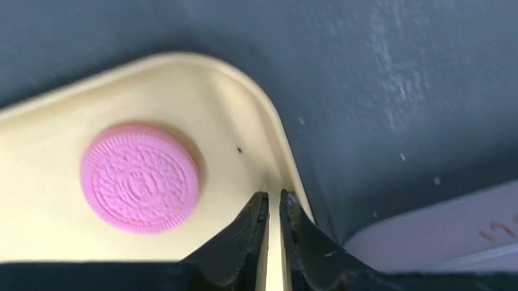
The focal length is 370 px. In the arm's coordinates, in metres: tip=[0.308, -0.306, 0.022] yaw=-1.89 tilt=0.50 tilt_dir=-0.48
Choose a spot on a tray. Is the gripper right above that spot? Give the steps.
Tray: pixel (26, 211)
Going straight down, the gripper lands at: (272, 197)
Gap right in the image ≈ -0.095 m
Gap up in the image ≈ 0.001 m
Image right, in the arm's axes = (cos(yaw), sin(yaw)) = (cos(-1.89), sin(-1.89)) = (-0.314, -0.949)
Image up, in the arm's axes = (-sin(yaw), cos(yaw)) = (0.949, -0.314)
Move = gap right · image right + gap up · image up = -0.095 · (-0.314, -0.949) + 0.001 · (0.949, -0.314) = (0.031, 0.090) m
Goal = tip + move = (0.308, -0.306) + (0.031, 0.090) = (0.339, -0.216) m
Distance to move = √(0.031² + 0.090²) = 0.095 m
Lined up (within 0.02 m)? 0.095 ≥ 0.02, so no
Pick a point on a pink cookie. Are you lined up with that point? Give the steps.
Pink cookie: pixel (138, 173)
Going straight down, the gripper lands at: (272, 197)
Gap right in the image ≈ -0.049 m
Gap up in the image ≈ 0.018 m
Image right, in the arm's axes = (cos(yaw), sin(yaw)) = (cos(-1.89), sin(-1.89)) = (-0.314, -0.949)
Image up, in the arm's axes = (-sin(yaw), cos(yaw)) = (0.949, -0.314)
Move = gap right · image right + gap up · image up = -0.049 · (-0.314, -0.949) + 0.018 · (0.949, -0.314) = (0.032, 0.041) m
Goal = tip + move = (0.308, -0.306) + (0.032, 0.041) = (0.340, -0.265) m
Distance to move = √(0.032² + 0.041²) = 0.052 m
Lined up (within 0.02 m)? 0.052 ≥ 0.02, so no
